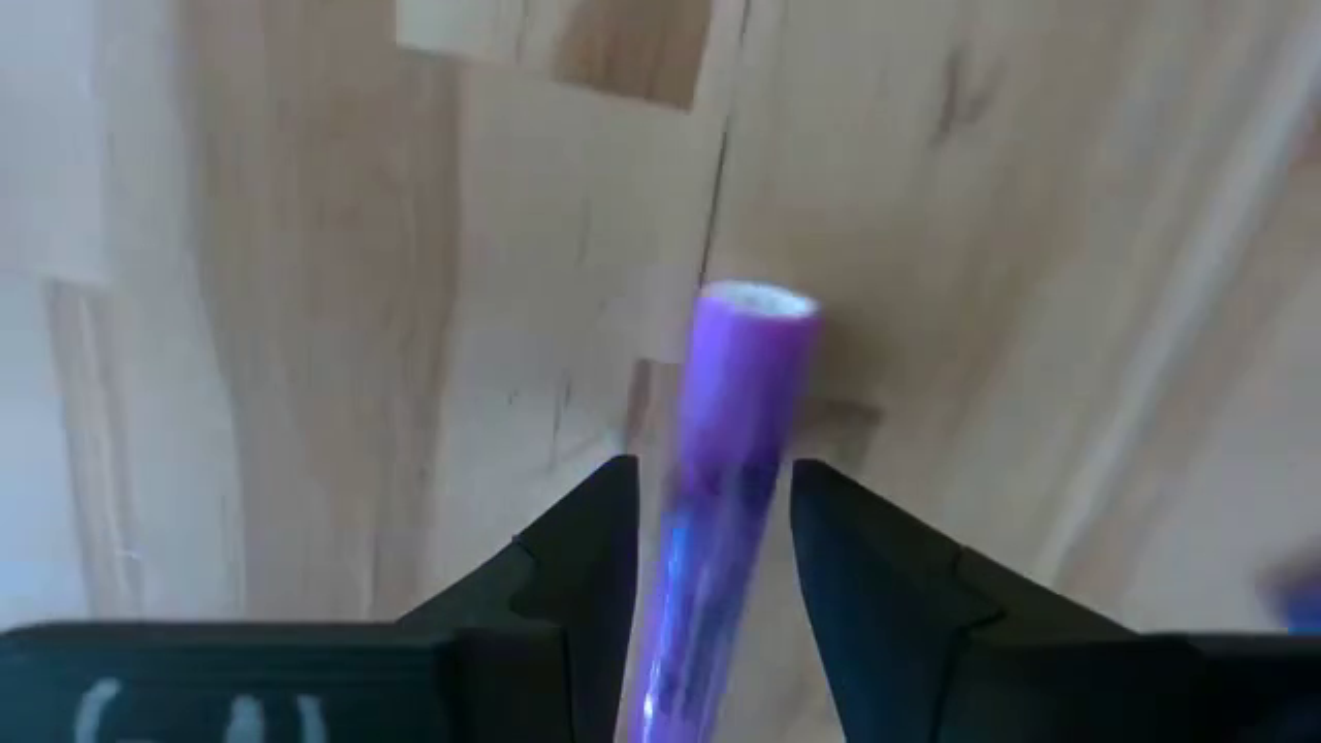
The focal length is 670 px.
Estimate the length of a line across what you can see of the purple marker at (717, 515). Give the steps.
Physical span ≈ 1.8 cm
Endpoints: (664, 506), (765, 524)
Span in the image = √((765 - 664)² + (524 - 506)²) = 103 px
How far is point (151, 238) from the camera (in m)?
0.106
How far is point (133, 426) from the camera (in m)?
0.119
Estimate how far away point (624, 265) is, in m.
0.106
